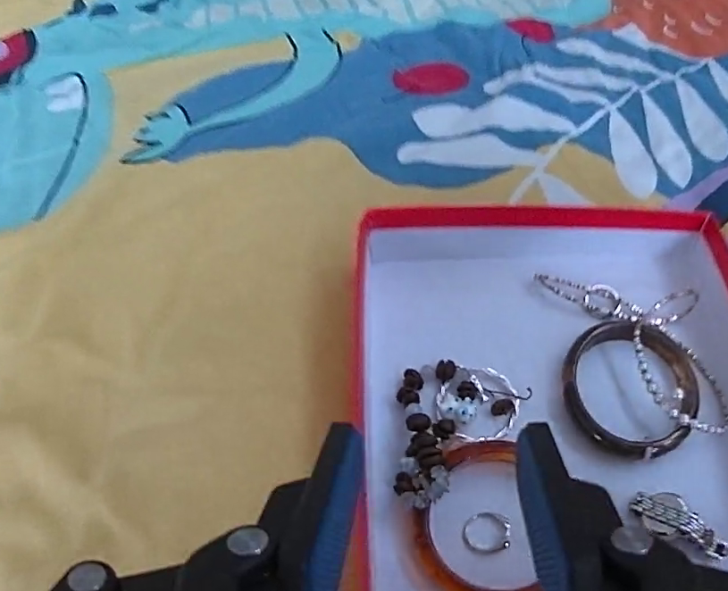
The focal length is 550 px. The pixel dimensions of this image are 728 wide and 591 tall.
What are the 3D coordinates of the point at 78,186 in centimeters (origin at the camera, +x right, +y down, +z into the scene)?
(-22.0, -8.1, 37.2)

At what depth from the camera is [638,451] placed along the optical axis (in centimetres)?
22.2

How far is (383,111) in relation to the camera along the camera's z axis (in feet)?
1.293

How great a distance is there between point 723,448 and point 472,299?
6.13 inches

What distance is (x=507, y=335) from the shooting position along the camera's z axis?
0.274 meters

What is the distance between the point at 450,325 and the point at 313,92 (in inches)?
9.43

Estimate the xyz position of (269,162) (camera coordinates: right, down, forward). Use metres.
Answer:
(-0.066, -0.090, 0.362)

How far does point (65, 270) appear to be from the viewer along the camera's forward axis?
322mm

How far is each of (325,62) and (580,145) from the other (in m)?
0.231

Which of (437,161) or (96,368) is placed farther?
(437,161)

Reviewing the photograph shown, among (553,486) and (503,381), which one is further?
(503,381)

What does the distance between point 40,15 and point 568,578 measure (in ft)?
2.904

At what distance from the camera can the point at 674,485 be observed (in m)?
0.216

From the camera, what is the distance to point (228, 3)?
1.846 feet

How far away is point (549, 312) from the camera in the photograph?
28.0cm

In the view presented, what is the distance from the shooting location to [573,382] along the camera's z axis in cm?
24.4

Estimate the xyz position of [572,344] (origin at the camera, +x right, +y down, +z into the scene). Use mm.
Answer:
(104, 25, 260)

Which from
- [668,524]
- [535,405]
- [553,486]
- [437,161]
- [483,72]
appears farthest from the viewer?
[483,72]

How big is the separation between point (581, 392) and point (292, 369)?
142 mm

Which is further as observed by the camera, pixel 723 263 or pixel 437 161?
pixel 437 161

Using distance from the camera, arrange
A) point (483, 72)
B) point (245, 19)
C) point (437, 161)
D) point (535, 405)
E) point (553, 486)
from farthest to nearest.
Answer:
point (245, 19) → point (483, 72) → point (437, 161) → point (535, 405) → point (553, 486)

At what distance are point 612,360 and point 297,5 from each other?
486 millimetres

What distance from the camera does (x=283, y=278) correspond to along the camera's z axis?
303mm
